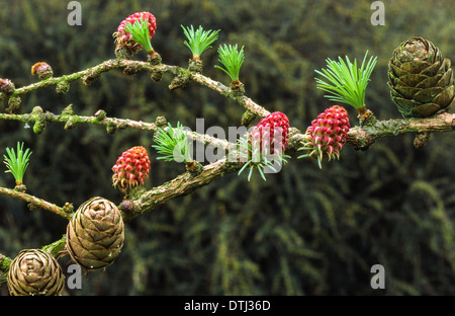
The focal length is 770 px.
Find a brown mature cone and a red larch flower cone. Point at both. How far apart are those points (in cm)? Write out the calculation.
Brown mature cone: pixel (95, 234), depth: about 30.5 cm
Red larch flower cone: pixel (327, 134), depth: about 31.5 cm
Gap across the image: about 10.1 cm
Depth gap = 31.5 - 30.5 = 1.0 cm
Straight-line distance = sqrt(gap across the image^2 + depth gap^2) = sqrt(10.1^2 + 1.0^2) = 10.1 cm
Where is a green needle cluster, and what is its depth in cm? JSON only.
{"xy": [346, 80], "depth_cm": 33.9}
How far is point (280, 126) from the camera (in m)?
0.308
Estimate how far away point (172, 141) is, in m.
0.329
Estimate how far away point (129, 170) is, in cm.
33.8
